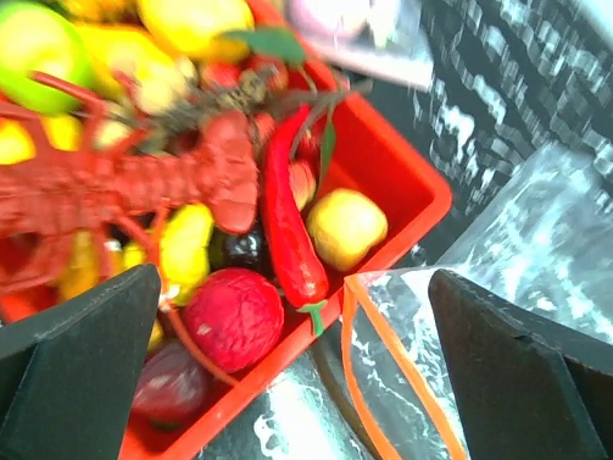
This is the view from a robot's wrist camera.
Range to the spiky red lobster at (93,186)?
29.4 cm
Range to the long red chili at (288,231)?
31.4 cm
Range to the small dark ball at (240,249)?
33.7 cm
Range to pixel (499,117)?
49.9 cm
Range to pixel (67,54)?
33.0 cm
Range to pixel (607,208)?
48.7 cm
